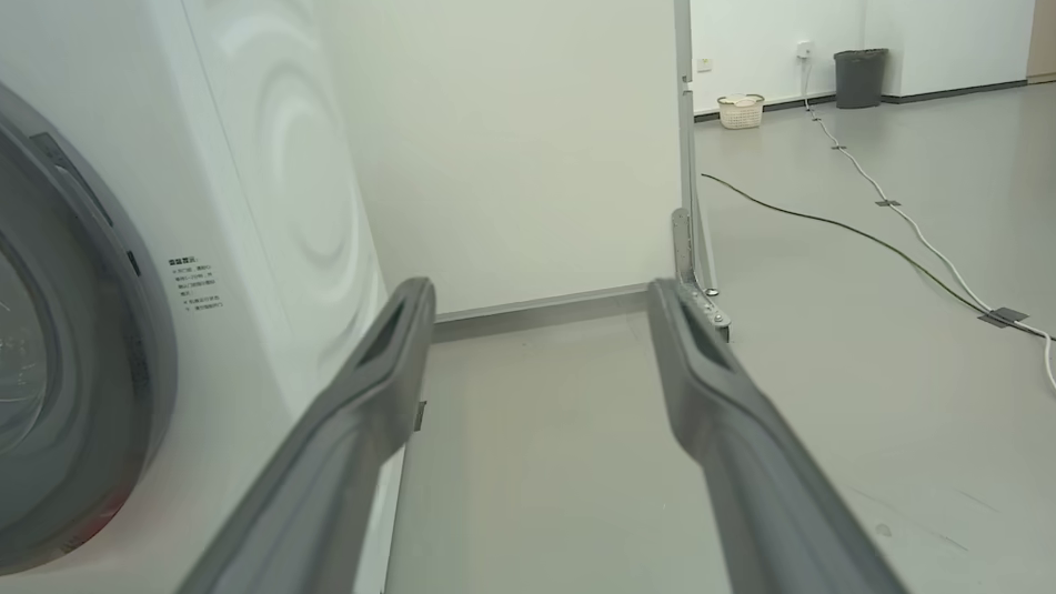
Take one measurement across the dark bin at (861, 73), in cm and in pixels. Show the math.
Actual size: about 24.2 cm
Edge pixels: (861, 50), (863, 107)
Size in the image = sqrt((863 - 861)^2 + (107 - 50)^2) = 57 px
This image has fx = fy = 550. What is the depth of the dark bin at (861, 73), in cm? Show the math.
Distance from the camera = focal length * actual size / size in the image = 550 * 24.2 / 57 = 233.5 cm
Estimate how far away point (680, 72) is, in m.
0.923
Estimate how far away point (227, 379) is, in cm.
44.1
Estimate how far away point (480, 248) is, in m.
1.030
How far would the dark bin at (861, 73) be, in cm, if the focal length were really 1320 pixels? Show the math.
Distance from the camera = focal length * actual size / size in the image = 1320 * 24.2 / 57 = 560.4 cm
